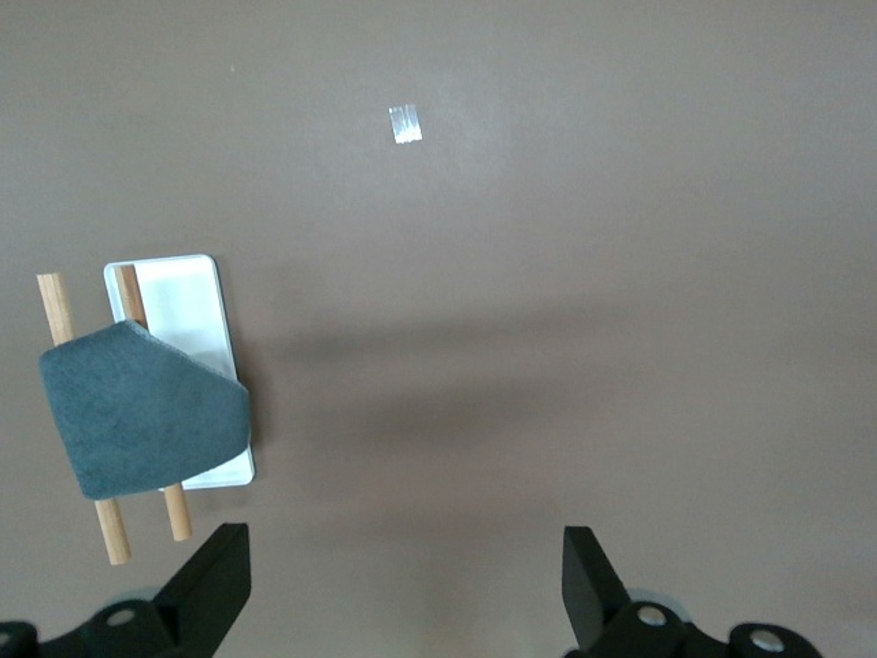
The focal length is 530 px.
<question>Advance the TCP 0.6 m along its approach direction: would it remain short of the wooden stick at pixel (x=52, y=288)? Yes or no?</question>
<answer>No.</answer>
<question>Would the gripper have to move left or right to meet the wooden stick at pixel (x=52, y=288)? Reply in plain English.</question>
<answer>Confirmed: left.</answer>
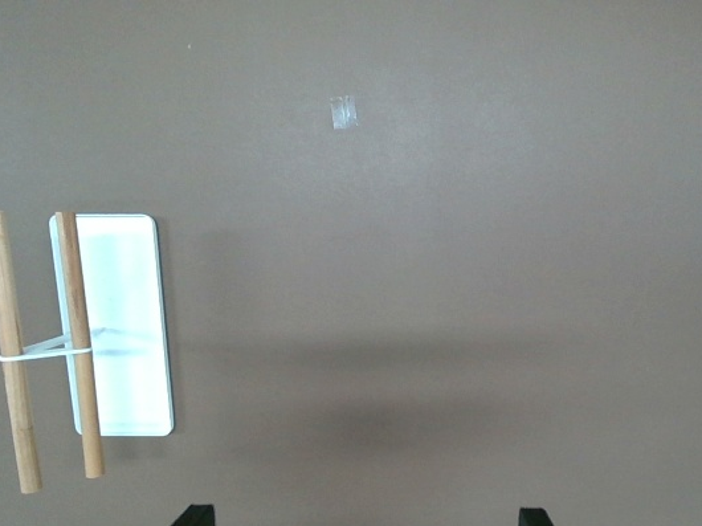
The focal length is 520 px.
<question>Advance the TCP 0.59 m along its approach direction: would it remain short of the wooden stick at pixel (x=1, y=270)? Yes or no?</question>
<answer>No.</answer>
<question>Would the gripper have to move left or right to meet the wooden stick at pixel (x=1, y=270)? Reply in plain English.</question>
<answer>Confirmed: left.</answer>
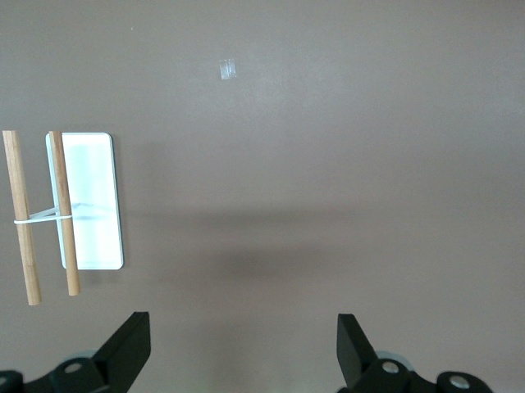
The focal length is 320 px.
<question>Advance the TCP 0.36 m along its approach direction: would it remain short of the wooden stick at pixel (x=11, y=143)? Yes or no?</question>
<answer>No.</answer>
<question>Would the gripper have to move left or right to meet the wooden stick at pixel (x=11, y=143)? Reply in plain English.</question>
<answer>Confirmed: left.</answer>
